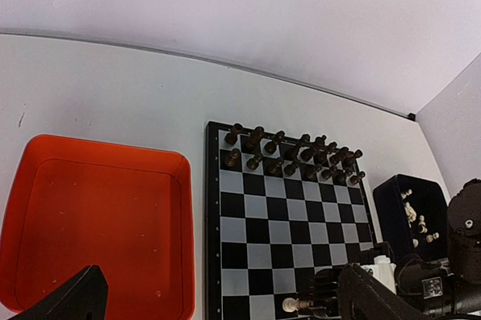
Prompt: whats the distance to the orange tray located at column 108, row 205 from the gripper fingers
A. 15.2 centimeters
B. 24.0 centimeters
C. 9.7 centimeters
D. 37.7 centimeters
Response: B.

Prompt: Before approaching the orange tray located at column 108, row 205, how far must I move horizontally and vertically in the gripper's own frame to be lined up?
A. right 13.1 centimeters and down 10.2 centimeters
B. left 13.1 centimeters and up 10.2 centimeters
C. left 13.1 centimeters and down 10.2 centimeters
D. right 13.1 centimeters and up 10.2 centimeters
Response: C.

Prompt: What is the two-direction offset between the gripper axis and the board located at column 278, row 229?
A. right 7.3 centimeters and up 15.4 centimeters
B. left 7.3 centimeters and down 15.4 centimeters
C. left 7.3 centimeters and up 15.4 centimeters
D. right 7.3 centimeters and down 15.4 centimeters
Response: D.

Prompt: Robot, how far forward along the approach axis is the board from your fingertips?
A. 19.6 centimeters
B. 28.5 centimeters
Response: A.

